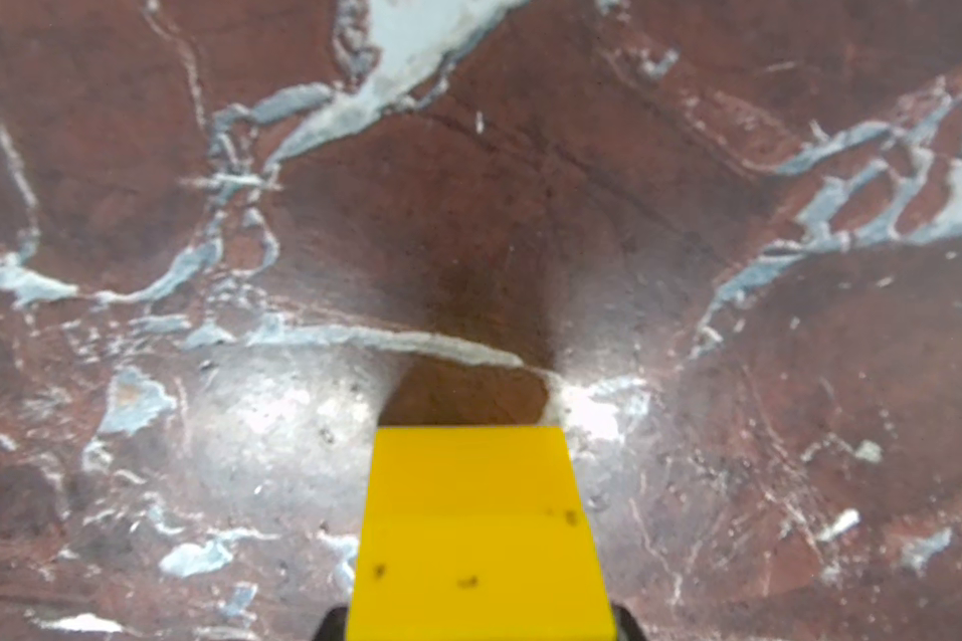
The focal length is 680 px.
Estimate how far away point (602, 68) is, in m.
0.10
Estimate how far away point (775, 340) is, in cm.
11.0
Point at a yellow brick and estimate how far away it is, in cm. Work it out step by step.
Pixel: (478, 612)
Endpoints: (347, 636), (614, 634)
Apparent size = sqrt((614 - 347)**2 + (636 - 634)**2) = 267 px
Real size ~ 3.2 cm
Depth = focal length * real size / apparent size = 680 * 3.2 / 267 = 8.1 cm
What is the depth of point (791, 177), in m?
0.10
